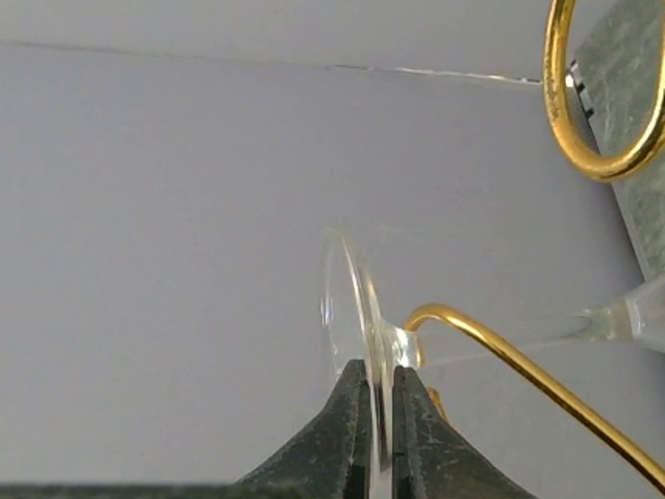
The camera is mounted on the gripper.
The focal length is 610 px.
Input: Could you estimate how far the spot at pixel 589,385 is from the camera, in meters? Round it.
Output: 0.47 m.
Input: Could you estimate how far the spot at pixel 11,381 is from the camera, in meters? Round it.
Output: 0.37 m.
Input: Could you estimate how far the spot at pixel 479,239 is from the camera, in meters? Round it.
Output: 0.50 m.
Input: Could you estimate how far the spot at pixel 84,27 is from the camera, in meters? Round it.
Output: 0.46 m.
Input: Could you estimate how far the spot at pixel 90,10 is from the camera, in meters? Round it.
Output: 0.45 m.
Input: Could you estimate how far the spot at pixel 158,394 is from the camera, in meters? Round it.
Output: 0.38 m.
